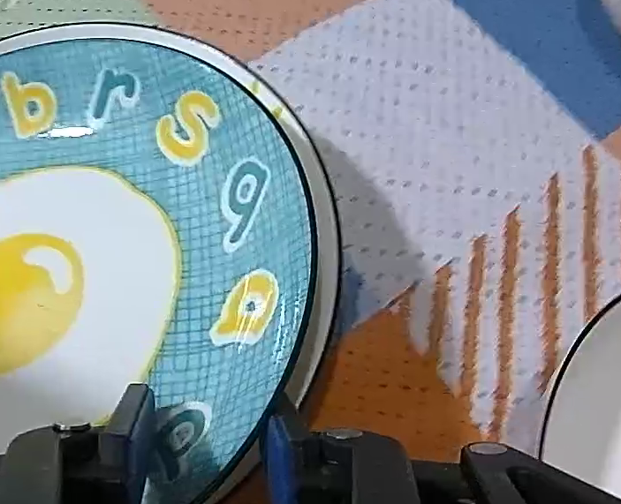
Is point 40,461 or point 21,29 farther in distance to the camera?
point 21,29

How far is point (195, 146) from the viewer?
199 millimetres

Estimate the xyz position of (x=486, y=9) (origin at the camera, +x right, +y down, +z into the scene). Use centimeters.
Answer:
(9.0, -11.9, 30.3)

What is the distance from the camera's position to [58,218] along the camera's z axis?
0.204 meters

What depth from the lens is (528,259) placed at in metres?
0.244

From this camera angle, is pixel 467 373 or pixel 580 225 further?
pixel 580 225

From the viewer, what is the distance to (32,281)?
196 mm

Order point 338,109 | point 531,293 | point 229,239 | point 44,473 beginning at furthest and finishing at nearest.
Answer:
point 338,109 → point 531,293 → point 229,239 → point 44,473

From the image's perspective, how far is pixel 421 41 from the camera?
0.958 ft

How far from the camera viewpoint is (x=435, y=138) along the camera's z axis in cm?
26.8

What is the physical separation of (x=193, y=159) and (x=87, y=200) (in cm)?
4.0

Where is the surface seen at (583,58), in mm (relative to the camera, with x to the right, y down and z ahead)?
(135, -92, 291)

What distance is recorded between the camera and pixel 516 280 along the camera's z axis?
24.1cm

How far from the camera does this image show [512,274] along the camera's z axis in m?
0.241

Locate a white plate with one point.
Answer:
[326, 192]

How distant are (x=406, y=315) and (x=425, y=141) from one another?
0.251 ft

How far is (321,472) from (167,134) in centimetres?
13.7

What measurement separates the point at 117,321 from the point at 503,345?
134 millimetres
